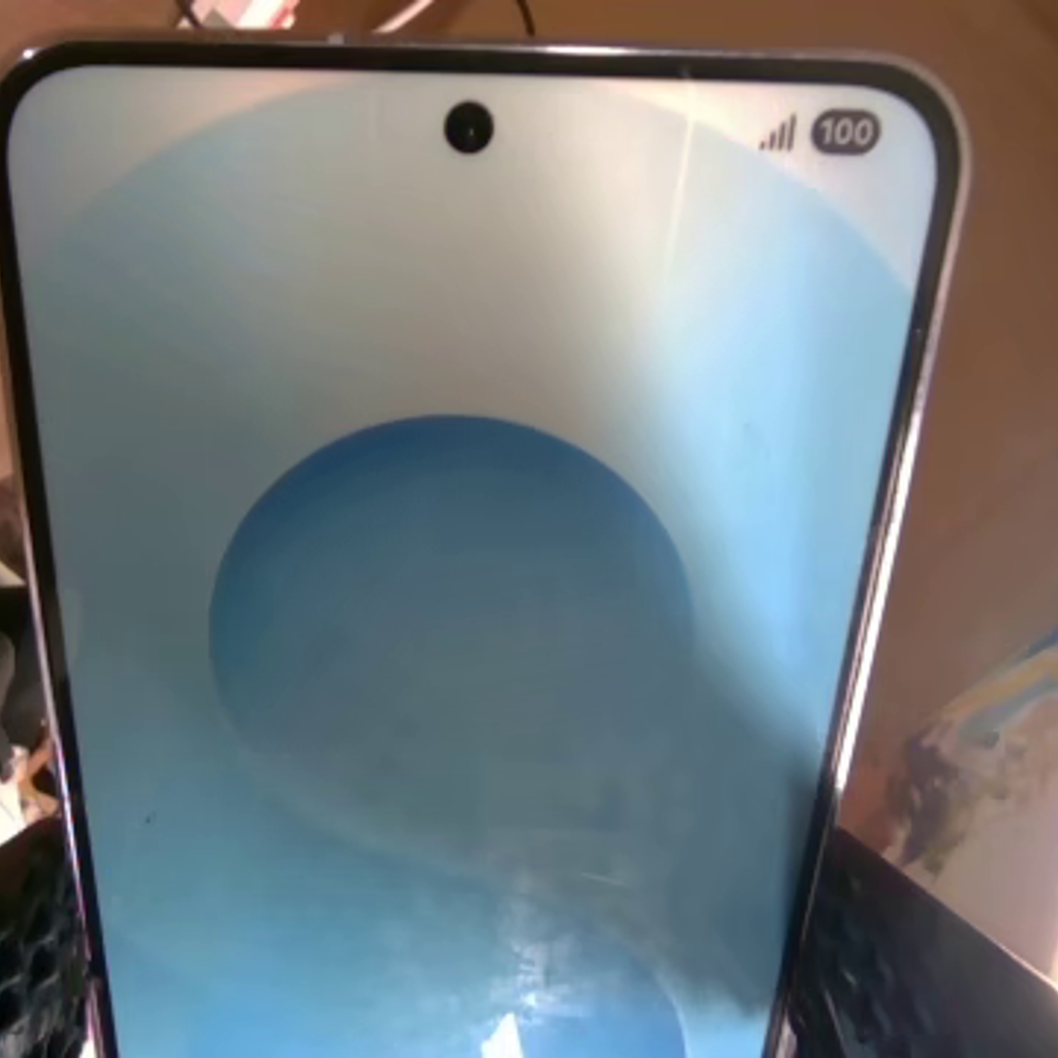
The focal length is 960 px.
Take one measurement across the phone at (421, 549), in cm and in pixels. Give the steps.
True span ≈ 7.2 cm
Edges: (30, 549), (889, 549)
Span in pixels = 889 - 30 = 859 px
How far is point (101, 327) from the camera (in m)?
0.074
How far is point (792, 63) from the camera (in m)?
0.067
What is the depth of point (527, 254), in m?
0.071
